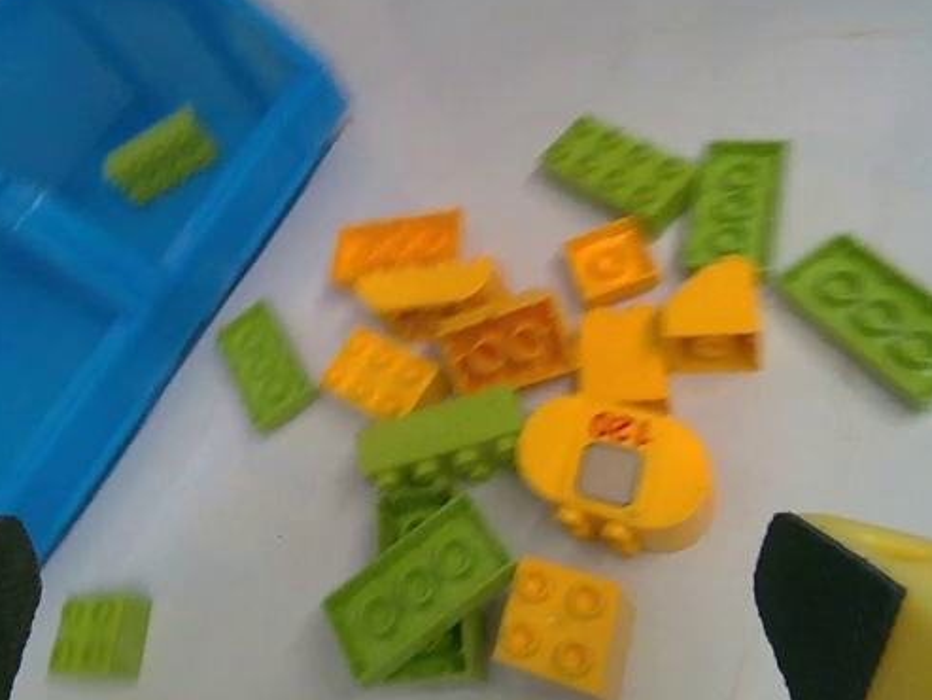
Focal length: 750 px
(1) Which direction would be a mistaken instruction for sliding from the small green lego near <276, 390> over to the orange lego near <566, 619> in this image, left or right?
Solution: left
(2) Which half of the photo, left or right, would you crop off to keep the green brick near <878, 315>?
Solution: left
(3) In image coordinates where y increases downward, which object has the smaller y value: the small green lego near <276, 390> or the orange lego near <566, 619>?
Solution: the small green lego
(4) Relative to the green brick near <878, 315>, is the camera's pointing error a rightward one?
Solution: no
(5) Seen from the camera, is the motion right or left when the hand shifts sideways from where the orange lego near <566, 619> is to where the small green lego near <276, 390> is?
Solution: left
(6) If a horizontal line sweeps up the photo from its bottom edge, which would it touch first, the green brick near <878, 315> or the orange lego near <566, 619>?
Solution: the orange lego
